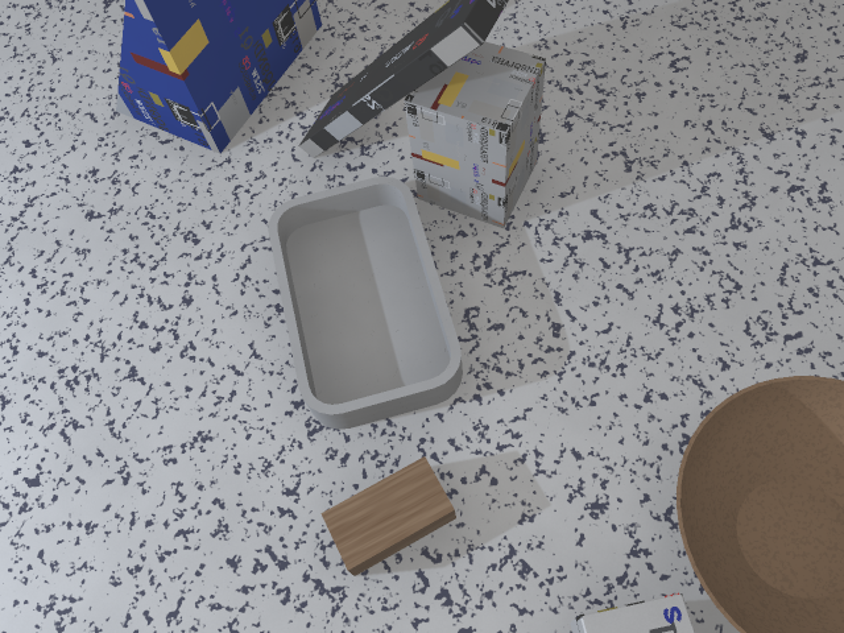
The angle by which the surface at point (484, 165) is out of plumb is 0°.
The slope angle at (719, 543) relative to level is 42°.
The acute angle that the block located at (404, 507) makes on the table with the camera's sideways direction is 28°.
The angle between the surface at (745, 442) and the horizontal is 46°.
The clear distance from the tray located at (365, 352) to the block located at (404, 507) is 3 cm.
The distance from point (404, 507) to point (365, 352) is 10 cm.
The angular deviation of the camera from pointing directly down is 27°.
